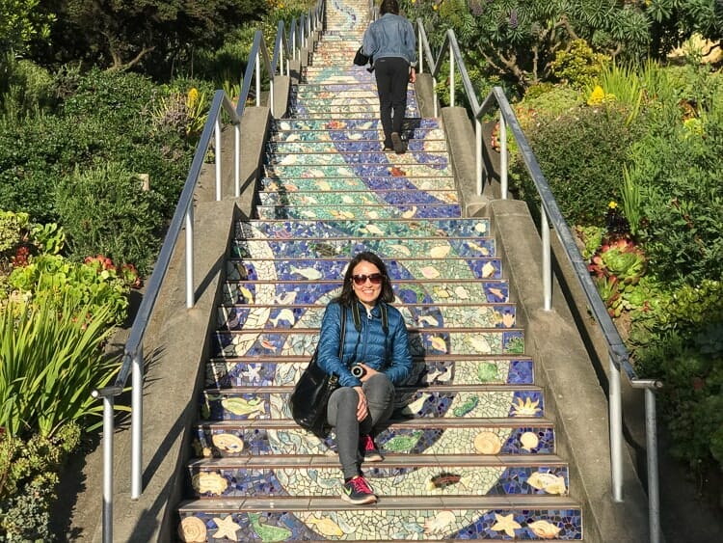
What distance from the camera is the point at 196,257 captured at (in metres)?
5.55

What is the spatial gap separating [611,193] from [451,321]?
81.8 inches

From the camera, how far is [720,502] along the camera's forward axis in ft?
13.6

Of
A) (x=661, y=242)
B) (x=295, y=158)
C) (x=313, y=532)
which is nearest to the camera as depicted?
(x=313, y=532)

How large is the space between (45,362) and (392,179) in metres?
3.84

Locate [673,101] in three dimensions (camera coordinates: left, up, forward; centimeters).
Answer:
(-272, 148, 714)

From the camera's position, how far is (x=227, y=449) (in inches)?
176

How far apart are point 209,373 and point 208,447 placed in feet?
1.83

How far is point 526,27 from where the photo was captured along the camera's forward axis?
9.86 metres

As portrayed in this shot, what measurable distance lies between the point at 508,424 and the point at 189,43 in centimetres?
961

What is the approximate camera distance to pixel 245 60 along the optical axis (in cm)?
1348

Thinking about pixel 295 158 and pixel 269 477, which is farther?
pixel 295 158

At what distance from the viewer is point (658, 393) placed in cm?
468

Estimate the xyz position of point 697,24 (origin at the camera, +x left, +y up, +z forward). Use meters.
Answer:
(-3.55, 2.61, 8.63)

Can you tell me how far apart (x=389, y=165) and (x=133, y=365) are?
423 centimetres

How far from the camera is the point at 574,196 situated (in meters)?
6.61

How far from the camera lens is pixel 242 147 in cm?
750

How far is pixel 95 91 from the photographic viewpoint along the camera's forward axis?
1001cm

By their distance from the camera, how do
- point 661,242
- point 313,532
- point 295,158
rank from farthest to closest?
point 295,158 → point 661,242 → point 313,532

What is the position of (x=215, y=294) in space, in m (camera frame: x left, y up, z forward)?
(0.93, -0.15, 5.21)

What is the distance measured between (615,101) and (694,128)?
1.20 metres

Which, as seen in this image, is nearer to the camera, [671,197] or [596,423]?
[596,423]

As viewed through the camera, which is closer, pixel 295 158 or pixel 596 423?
pixel 596 423
